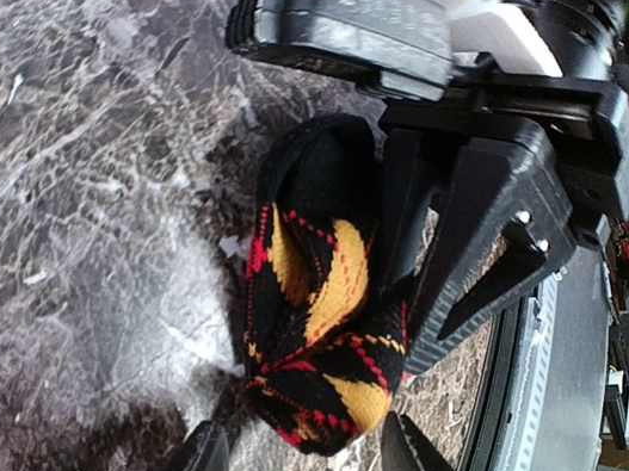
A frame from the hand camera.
Operator: Tell me which of the surface at <72, 116> and the surface at <306, 342> is more distant from the lens.
Robot: surface at <306, 342>
Operator: In this picture, how far from the camera is the surface at <591, 90>? (in millimeters)
Robot: 91
Operator: Between the surface at <245, 188> and the surface at <362, 119>, which is at greater depth?
Robot: surface at <362, 119>
Operator: what depth is the surface at <62, 447> at
(in millimeters)
Robot: 78
Operator: Could you estimate how far the surface at <436, 348> is from the camera? (in millimeters)
Robot: 136
